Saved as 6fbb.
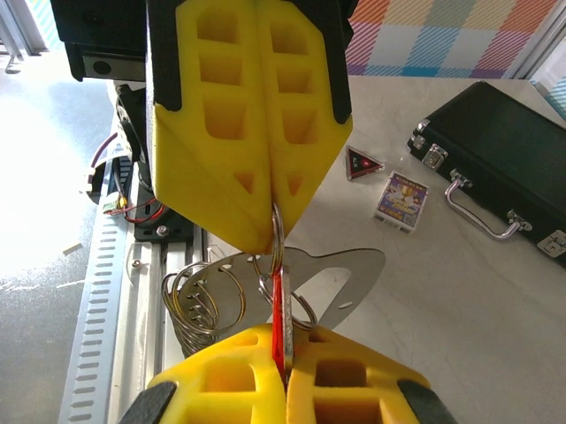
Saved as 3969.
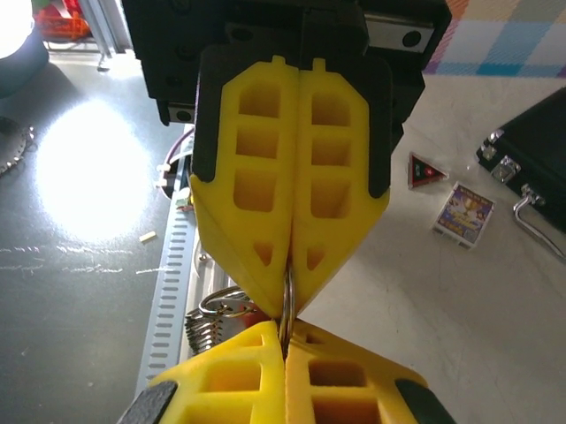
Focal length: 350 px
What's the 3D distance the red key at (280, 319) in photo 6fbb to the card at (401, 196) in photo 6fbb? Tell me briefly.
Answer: Estimated: 0.449 m.
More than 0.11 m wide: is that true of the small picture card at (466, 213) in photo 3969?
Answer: no
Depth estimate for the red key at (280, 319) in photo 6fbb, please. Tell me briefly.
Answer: Roughly 0.078 m.
